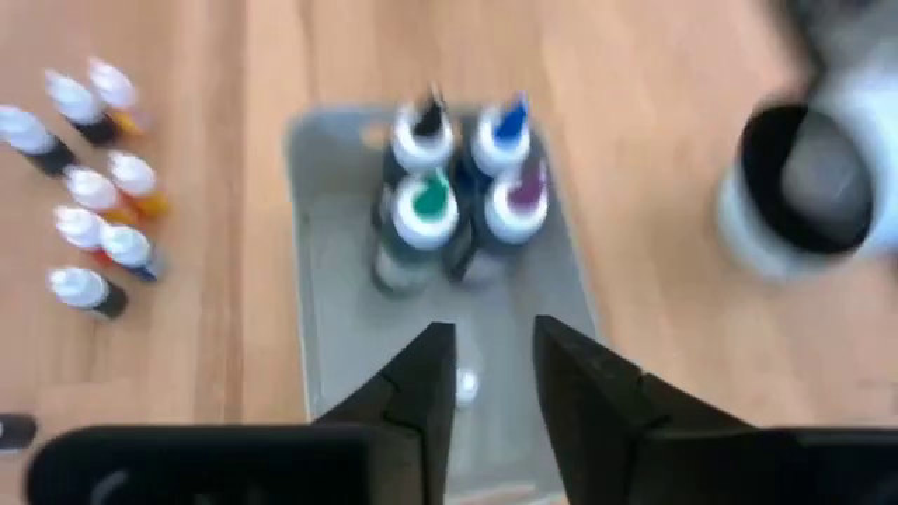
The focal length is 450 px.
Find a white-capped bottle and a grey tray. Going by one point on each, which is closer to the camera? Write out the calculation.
White-capped bottle: at (82, 288), depth ≈ 21.0 cm
Grey tray: at (359, 324), depth ≈ 27.0 cm
Depths: 21.0 < 27.0
Answer: white-capped bottle
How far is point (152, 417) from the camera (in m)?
0.23
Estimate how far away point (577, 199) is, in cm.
34.3
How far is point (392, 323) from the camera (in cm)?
27.5
